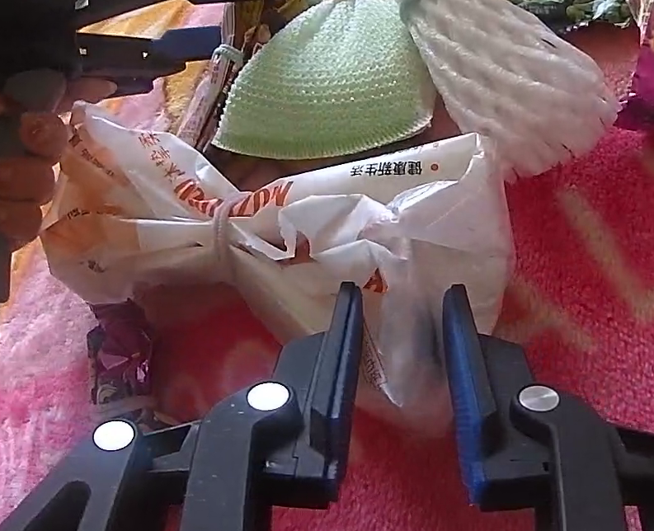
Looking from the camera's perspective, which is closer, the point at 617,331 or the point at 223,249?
the point at 617,331

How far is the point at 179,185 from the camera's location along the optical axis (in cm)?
17.0

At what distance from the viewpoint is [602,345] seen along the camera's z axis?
0.116 m

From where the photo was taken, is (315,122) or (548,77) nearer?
(548,77)

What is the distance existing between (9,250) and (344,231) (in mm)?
126

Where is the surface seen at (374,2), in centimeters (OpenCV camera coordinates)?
(1.6, -9.8, 17.1)

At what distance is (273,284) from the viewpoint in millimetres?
140

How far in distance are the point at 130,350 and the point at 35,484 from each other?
98 millimetres

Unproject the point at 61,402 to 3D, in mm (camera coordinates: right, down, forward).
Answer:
(-124, 68, 207)

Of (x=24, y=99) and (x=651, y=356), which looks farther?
(x=24, y=99)

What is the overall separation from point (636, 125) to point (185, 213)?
146 mm

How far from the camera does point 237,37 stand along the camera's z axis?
0.663ft

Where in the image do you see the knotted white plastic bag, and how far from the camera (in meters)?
(317, 211), 0.132 meters

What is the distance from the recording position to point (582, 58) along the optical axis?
0.112 metres

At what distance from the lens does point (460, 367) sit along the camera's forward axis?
92 millimetres

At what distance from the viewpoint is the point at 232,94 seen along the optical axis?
18.8cm

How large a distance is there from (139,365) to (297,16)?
151 millimetres

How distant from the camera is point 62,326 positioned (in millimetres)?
232
